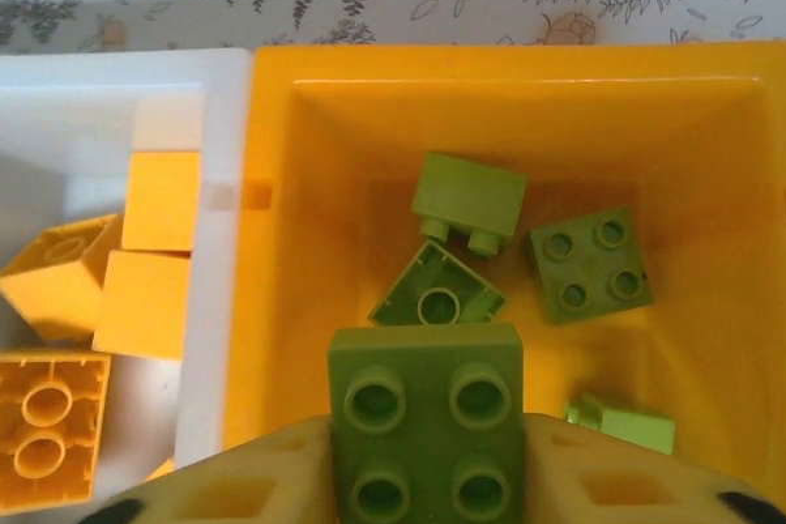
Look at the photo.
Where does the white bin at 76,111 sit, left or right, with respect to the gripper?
Left
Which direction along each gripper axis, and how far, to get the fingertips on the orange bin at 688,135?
Right: 66 mm / up: 43 mm / forward: 57 mm
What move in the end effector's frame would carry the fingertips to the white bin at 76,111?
Left: 90 mm / up: 48 mm / forward: 64 mm
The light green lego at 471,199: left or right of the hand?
Right
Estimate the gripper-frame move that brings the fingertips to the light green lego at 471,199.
Right: 14 mm / up: 20 mm / forward: 72 mm
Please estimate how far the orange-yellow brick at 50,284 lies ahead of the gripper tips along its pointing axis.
~76 mm
